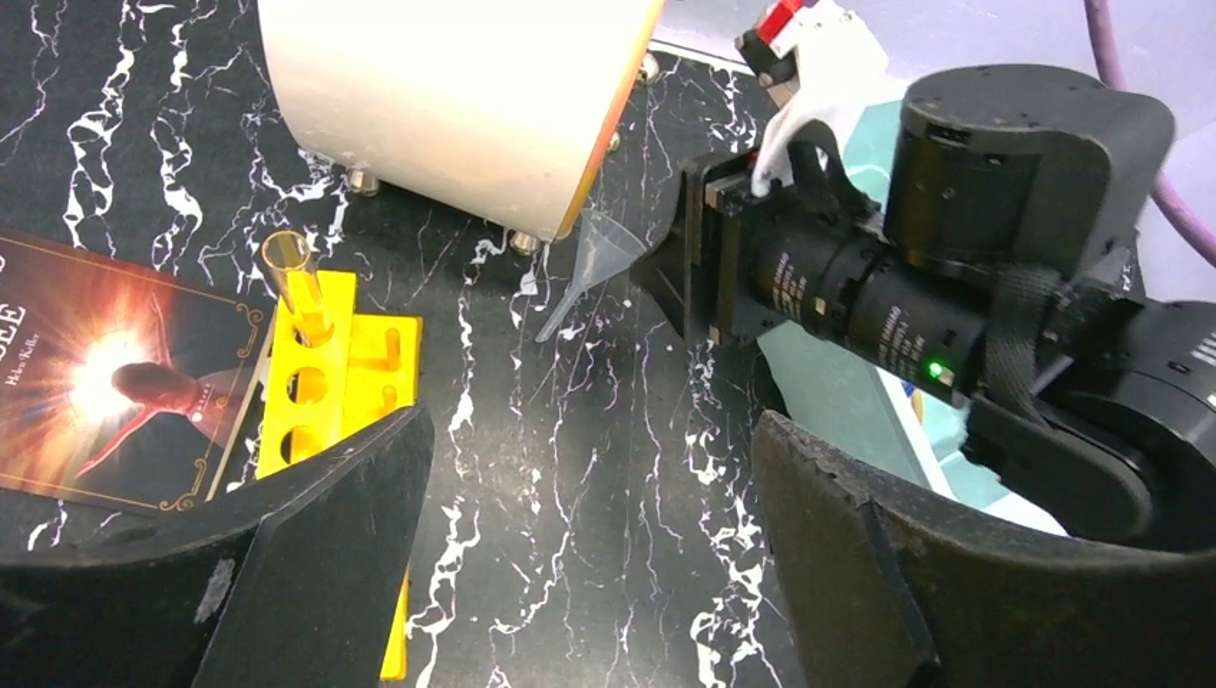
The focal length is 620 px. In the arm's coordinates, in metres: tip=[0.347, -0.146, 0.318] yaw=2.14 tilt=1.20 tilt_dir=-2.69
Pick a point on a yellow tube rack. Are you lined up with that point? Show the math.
Yellow tube rack: at (336, 394)
Where the gripper would land if lowered vertically: (465, 501)
Gap right in the picture ≈ -0.080 m
Gap up in the picture ≈ 0.049 m
Picture right, in the arm's axes = (cos(yaw), sin(yaw)) = (cos(2.14), sin(2.14)) = (-0.539, 0.842)
Picture up, in the arm's axes = (-sin(yaw), cos(yaw)) = (-0.842, -0.539)
Move = gap right * picture right + gap up * picture up = -0.080 * (-0.539, 0.842) + 0.049 * (-0.842, -0.539) = (0.002, -0.094) m
New position = tip + move = (0.347, -0.146) + (0.002, -0.094) = (0.349, -0.240) m
Length of the move = sqrt(0.002^2 + (-0.094)^2) = 0.094 m
Lined up (within 0.02 m)? 0.094 >= 0.02, so no
